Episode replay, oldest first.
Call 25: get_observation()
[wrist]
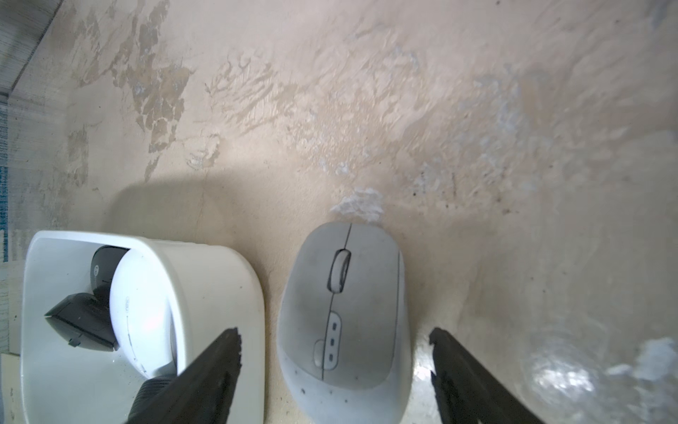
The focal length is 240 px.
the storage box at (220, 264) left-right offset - left: 3 inches
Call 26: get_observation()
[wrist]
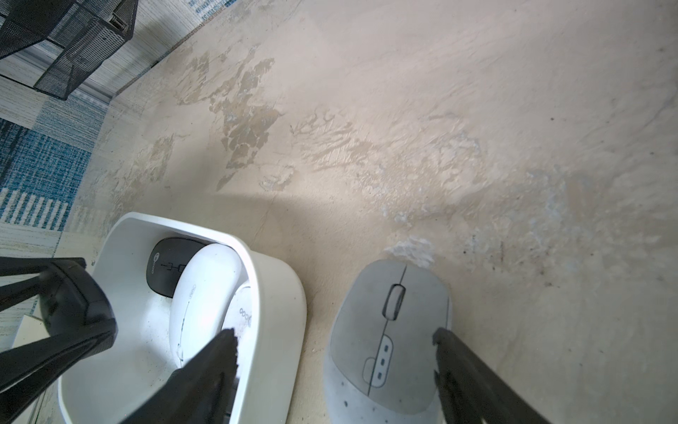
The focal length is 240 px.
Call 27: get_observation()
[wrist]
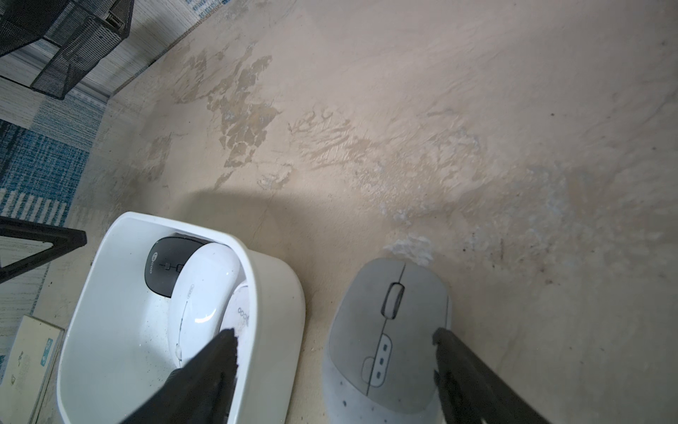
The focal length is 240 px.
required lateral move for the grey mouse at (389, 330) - right
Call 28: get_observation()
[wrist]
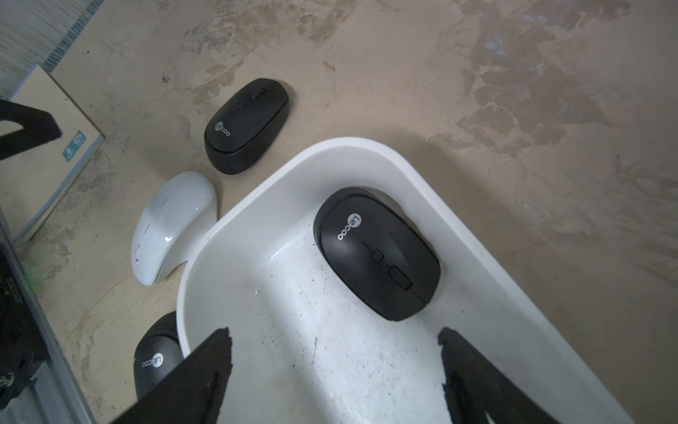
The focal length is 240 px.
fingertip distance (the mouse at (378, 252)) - 3 inches
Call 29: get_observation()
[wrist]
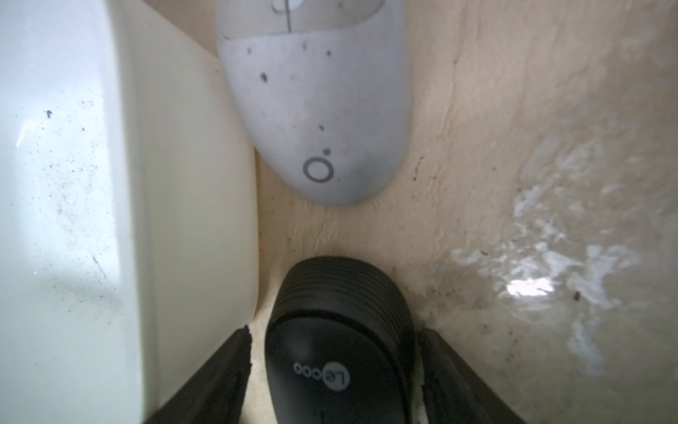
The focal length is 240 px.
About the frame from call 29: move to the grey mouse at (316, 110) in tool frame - left: 0 inches, up: 3 inches, forward: 1 inch
